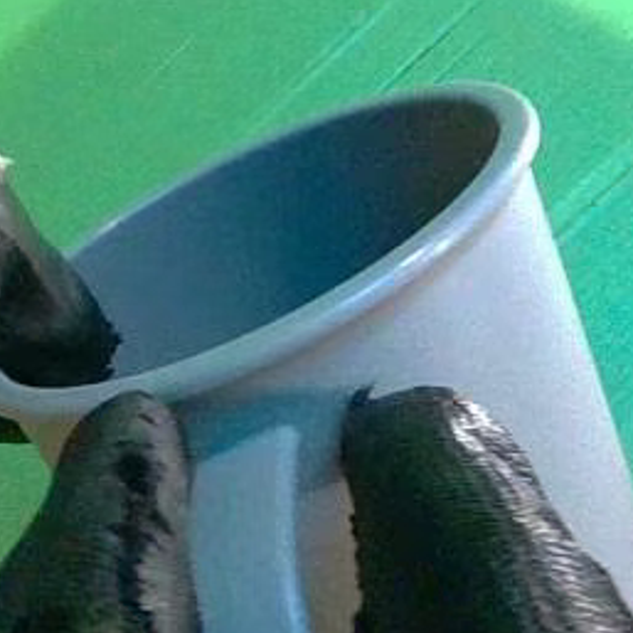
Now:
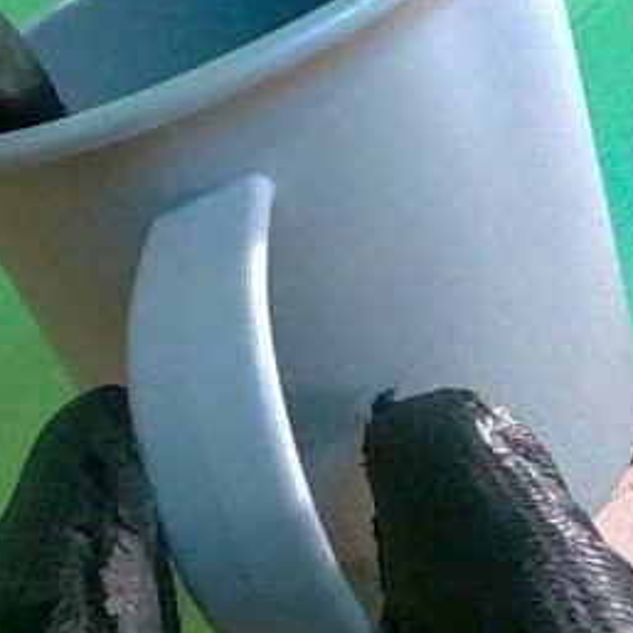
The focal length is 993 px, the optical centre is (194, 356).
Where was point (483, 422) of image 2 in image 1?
on the gripper
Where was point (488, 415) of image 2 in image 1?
on the gripper
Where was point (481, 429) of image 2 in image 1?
on the gripper
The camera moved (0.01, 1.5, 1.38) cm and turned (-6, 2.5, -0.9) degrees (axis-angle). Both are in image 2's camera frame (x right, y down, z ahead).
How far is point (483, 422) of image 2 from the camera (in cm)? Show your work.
Match in image 1: it moves with the camera, so can't triangulate
Depth ≈ 8.3 cm
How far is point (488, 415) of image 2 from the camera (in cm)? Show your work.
Match in image 1: it moves with the camera, so can't triangulate
Depth ≈ 8.6 cm
